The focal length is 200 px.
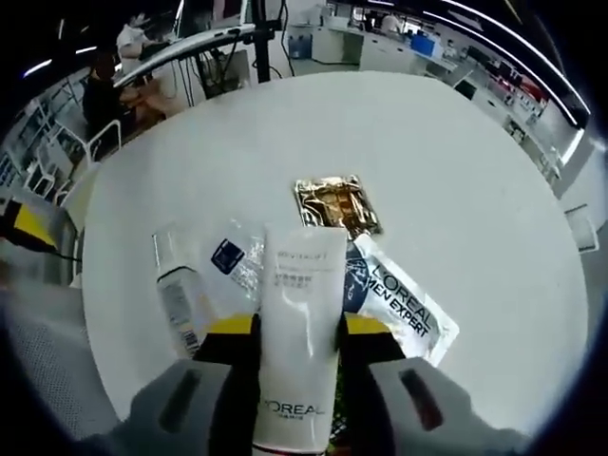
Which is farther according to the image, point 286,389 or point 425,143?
point 425,143

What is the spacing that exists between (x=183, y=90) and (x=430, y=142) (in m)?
1.593

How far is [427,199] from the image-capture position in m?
0.180

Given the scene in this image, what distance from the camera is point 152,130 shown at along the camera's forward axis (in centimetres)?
25.7

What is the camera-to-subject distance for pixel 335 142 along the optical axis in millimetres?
218

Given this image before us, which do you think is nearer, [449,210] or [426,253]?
[426,253]

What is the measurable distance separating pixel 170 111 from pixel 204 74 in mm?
382

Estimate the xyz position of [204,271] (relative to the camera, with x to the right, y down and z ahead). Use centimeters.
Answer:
(-7.5, 3.4, 14.0)

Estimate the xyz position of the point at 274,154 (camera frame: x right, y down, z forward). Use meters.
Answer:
(-0.030, -0.080, 0.206)

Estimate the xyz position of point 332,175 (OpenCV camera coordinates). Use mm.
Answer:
(31, -52, 191)

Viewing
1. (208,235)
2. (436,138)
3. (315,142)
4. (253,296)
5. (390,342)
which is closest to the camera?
(390,342)

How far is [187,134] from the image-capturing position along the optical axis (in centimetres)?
23.6

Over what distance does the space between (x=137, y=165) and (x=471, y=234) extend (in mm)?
439

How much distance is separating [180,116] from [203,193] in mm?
227

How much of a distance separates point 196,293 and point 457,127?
0.501 m

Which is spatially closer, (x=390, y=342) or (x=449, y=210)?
(x=390, y=342)

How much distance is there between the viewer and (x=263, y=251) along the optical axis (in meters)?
0.149

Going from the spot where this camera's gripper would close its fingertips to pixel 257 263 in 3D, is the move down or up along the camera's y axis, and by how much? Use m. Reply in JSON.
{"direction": "up", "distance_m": 0.029}

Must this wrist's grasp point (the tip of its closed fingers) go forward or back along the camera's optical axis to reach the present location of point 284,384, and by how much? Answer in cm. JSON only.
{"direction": "back", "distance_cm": 3.6}

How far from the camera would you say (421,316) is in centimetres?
12.1

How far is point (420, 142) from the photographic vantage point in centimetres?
23.3

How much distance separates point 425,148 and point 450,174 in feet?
0.171

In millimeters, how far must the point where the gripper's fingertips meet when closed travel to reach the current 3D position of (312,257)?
36

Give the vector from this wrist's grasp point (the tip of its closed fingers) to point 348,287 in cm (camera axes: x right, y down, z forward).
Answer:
(2.1, -1.4, 0.5)

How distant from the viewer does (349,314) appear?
0.343ft

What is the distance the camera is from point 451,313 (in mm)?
122

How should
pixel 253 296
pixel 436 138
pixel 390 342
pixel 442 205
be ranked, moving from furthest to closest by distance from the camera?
1. pixel 436 138
2. pixel 442 205
3. pixel 253 296
4. pixel 390 342
